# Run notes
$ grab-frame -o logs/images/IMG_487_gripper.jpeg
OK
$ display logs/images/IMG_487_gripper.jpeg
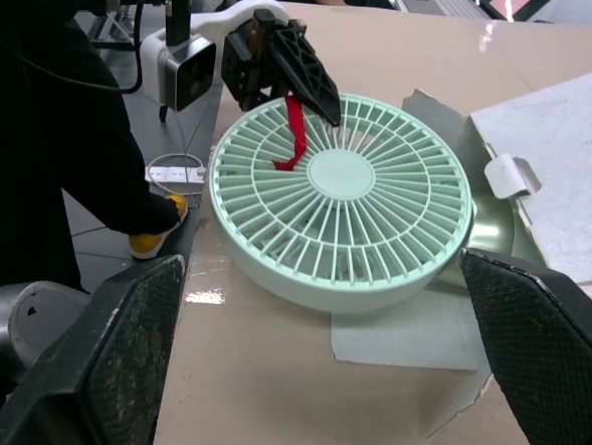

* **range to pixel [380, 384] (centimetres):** 22
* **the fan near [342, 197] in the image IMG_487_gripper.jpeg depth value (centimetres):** 21
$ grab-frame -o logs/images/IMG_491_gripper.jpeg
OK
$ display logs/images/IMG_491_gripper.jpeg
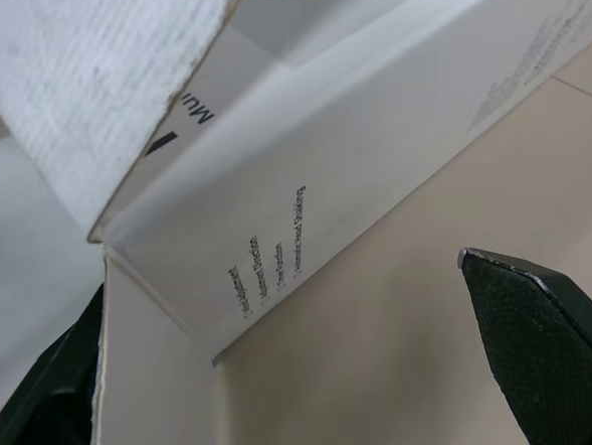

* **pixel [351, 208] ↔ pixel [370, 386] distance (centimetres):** 6
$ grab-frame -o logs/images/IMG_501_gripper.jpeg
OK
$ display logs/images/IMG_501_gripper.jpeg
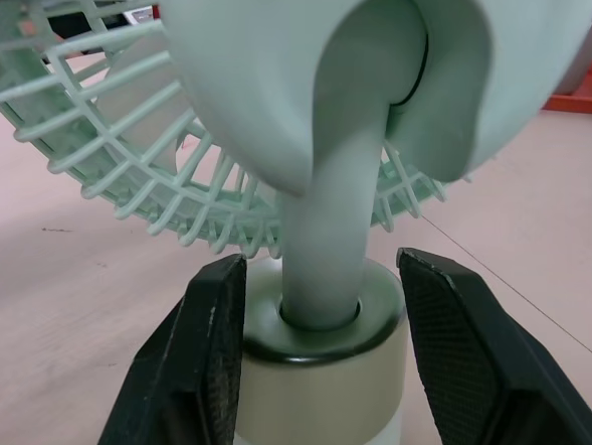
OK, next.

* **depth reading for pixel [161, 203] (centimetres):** 9
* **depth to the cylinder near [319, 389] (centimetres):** 9
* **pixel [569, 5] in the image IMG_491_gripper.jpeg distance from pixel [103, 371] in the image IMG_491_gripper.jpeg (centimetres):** 18
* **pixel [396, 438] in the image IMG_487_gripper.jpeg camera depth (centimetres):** 20
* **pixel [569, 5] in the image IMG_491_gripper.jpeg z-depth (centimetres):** 14
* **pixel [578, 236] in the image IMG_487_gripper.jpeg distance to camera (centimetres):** 18
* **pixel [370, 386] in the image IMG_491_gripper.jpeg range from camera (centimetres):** 12
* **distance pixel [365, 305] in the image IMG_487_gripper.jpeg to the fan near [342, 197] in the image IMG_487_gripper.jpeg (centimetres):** 6
